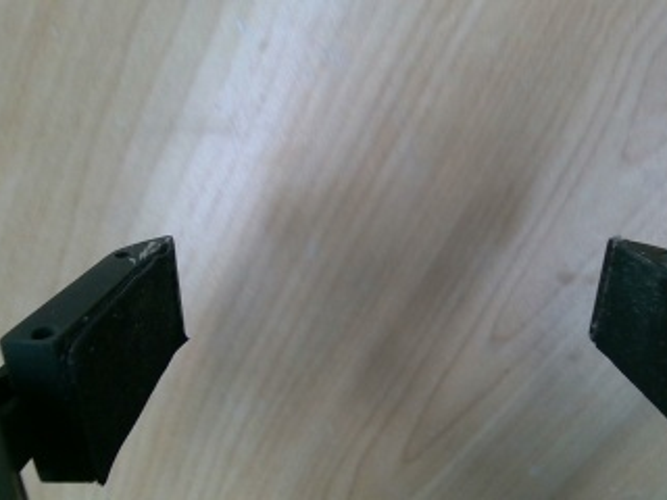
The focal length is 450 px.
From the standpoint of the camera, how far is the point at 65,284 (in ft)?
0.46

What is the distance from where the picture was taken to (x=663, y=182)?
0.371 feet

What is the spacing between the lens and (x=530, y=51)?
108 mm

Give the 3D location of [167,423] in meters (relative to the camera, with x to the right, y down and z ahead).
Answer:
(-0.056, 0.059, 0.154)

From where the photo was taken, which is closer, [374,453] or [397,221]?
[397,221]

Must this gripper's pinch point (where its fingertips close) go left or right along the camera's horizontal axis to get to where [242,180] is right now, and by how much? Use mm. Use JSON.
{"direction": "left", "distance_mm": 36}

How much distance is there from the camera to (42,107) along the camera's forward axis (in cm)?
12.5

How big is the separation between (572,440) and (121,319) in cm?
13.4

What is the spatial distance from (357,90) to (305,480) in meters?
0.13

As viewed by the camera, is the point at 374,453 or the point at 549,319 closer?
the point at 549,319

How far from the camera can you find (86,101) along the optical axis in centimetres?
12.4

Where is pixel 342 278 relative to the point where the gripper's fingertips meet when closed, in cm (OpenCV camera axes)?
(-0.9, 0.6, 1.9)

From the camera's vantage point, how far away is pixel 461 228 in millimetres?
122

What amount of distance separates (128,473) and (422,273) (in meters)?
0.13

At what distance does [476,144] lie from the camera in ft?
0.38

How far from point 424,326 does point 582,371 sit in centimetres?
4.8

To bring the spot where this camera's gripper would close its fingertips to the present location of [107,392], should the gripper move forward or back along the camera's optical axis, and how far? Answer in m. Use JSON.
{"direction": "back", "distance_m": 0.042}

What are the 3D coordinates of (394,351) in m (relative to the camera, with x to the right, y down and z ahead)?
(0.018, 0.030, 0.135)

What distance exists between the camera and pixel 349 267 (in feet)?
0.42

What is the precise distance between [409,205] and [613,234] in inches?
2.15

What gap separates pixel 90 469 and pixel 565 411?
127mm

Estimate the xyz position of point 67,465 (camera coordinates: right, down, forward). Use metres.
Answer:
(-0.039, 0.031, 0.066)

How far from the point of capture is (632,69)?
0.11 metres

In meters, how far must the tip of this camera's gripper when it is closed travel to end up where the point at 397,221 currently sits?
0.02

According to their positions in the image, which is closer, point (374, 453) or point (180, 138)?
point (180, 138)
